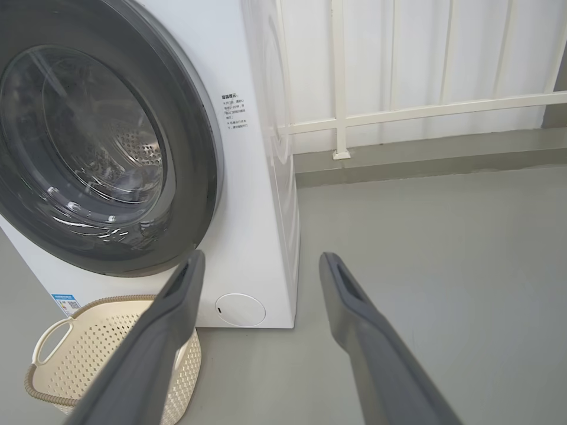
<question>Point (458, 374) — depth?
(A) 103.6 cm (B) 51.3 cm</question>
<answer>(B)</answer>
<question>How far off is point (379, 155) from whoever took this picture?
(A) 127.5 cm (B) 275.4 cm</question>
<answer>(A)</answer>
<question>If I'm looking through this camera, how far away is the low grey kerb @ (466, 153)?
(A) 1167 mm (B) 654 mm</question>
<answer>(A)</answer>
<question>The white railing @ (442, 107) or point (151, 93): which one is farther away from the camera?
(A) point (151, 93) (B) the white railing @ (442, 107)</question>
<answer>(B)</answer>
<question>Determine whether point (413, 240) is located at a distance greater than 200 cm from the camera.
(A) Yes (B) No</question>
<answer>(B)</answer>
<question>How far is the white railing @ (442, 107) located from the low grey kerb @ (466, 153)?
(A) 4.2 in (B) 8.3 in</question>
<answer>(B)</answer>
